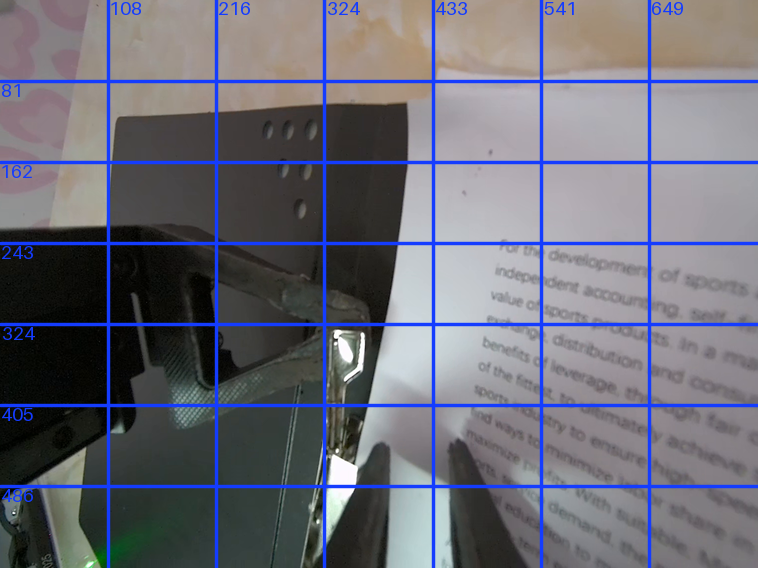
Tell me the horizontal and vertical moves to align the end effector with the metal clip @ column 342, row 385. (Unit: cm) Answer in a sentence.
Shift 2.4 cm left and 0.6 cm up.
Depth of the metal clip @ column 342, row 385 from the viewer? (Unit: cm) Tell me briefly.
11.1 cm from the camera.
